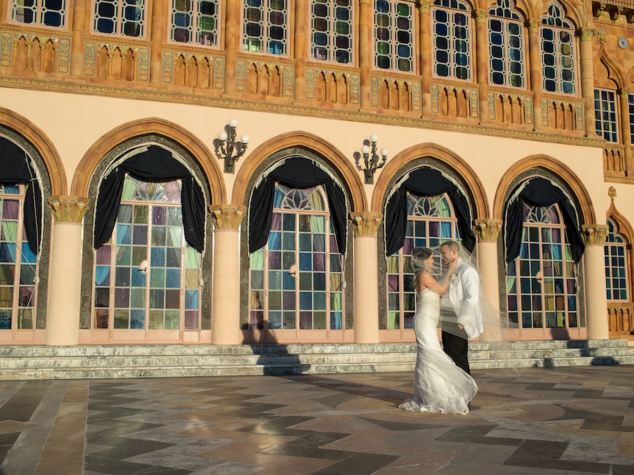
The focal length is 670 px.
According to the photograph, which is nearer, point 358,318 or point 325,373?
point 325,373

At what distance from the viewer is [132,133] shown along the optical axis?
14286 millimetres

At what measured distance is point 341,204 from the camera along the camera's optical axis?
1566 cm

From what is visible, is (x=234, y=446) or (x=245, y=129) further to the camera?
(x=245, y=129)

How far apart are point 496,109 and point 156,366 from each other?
10.5 metres

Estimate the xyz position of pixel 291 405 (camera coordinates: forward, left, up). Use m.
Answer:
(7.82, 0.29, -1.96)

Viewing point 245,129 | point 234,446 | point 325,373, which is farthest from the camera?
point 245,129

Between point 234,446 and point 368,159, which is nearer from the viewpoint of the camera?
point 234,446

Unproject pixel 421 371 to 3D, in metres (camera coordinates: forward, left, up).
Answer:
(7.31, -1.14, -1.46)

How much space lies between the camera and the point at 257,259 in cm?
1510

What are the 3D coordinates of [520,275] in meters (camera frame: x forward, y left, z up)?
(17.12, -5.22, -0.98)

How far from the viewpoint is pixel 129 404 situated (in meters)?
8.00

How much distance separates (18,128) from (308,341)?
7.56m

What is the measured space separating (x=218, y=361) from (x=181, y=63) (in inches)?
261

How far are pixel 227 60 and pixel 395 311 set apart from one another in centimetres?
695

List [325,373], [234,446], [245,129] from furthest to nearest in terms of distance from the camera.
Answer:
1. [245,129]
2. [325,373]
3. [234,446]

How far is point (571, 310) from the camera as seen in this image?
1743cm

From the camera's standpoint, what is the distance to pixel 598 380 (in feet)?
34.9

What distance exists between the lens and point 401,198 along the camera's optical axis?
16.0m

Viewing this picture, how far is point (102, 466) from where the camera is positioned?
15.6 ft

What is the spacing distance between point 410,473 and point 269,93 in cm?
1200

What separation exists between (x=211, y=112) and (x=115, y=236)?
3.39 meters

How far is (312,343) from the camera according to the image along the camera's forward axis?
14.4m
